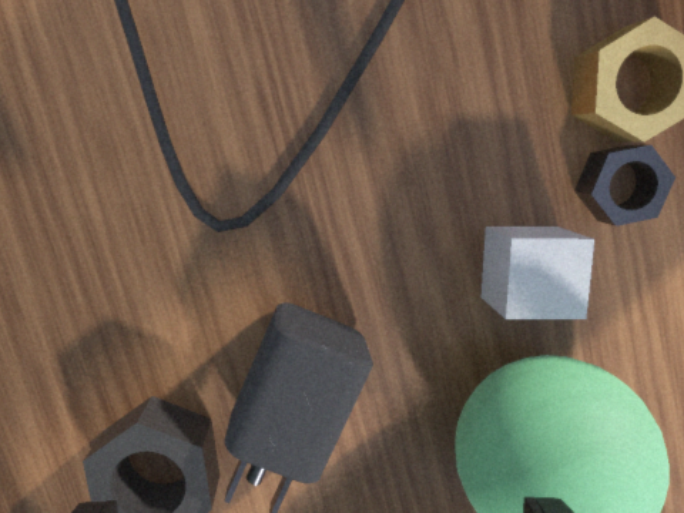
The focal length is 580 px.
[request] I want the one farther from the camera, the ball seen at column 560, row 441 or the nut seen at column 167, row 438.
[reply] The nut is the farther one.
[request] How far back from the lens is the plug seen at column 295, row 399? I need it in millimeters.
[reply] The plug seen at column 295, row 399 sits about 142 mm away.
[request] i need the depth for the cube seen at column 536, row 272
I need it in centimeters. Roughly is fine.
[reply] 15 cm or so.
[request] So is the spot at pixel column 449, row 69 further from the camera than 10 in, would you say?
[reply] no
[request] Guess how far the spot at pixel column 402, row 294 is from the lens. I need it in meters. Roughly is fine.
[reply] Close to 0.17 m.
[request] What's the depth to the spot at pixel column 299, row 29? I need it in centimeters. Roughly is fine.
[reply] I'd estimate 15 cm.
